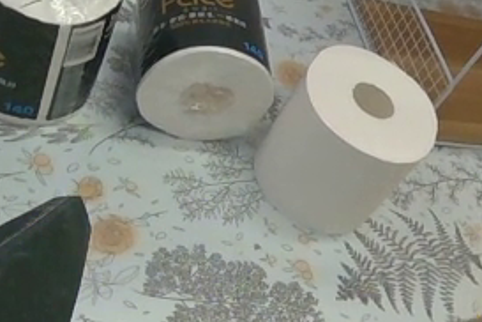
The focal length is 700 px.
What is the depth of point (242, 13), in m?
0.517
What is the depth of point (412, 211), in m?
0.605
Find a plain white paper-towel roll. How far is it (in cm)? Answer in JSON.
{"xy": [355, 126], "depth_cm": 48.5}
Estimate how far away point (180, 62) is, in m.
0.482
